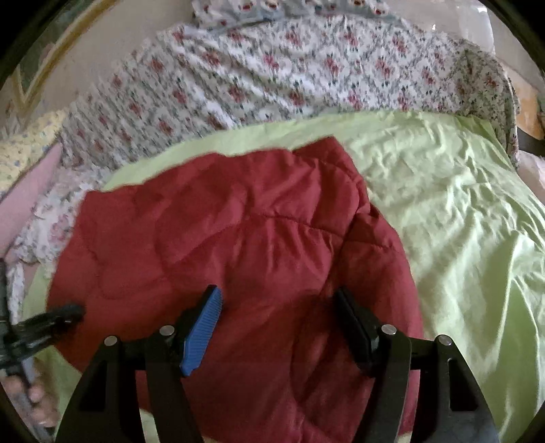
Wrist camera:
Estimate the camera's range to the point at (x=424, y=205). 0.230 meters
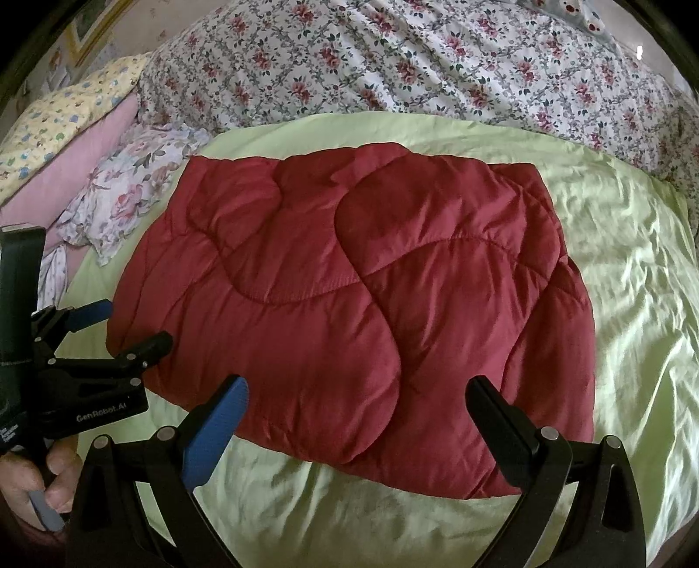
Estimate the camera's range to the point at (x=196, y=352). 0.171 meters
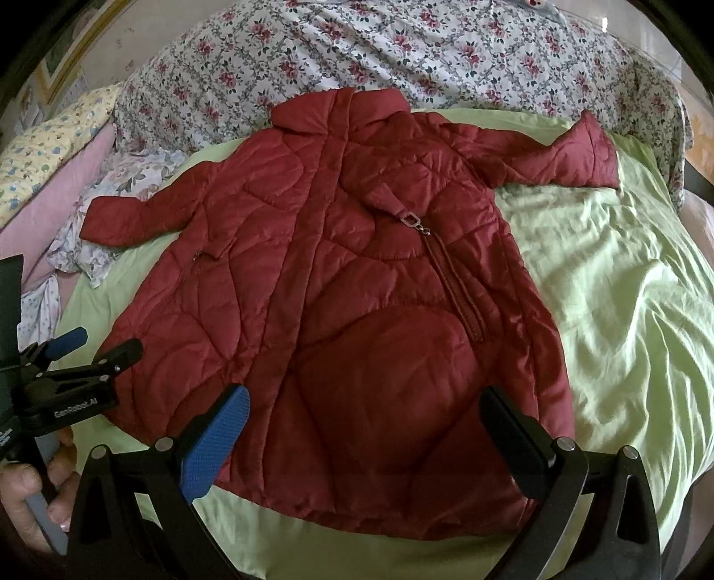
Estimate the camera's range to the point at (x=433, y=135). 0.331 meters
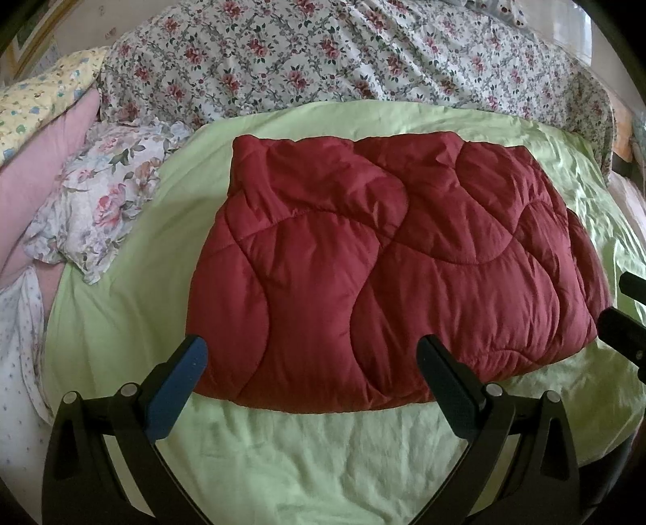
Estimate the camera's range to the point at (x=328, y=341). 0.169 meters
